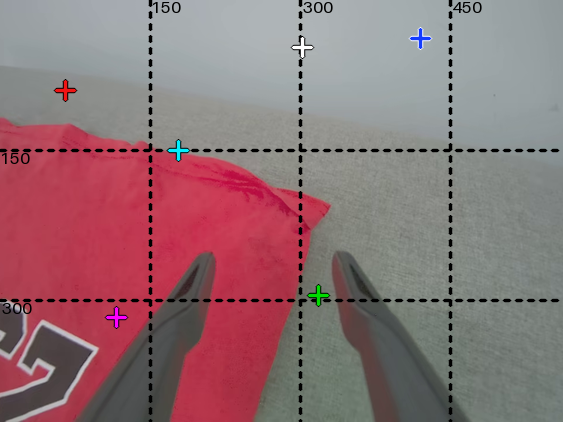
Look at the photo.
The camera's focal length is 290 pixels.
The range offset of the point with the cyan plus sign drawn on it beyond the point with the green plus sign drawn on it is 7.1 centimeters.
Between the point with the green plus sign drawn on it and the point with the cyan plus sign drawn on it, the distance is 17.7 centimeters.
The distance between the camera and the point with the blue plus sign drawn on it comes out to 30.8 centimeters.
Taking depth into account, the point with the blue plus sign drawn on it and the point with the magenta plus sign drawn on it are 37.6 centimeters apart.
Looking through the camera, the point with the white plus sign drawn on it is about 35.1 centimeters away.
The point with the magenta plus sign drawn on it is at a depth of 18.4 centimeters.
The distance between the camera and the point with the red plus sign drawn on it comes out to 32.4 centimeters.
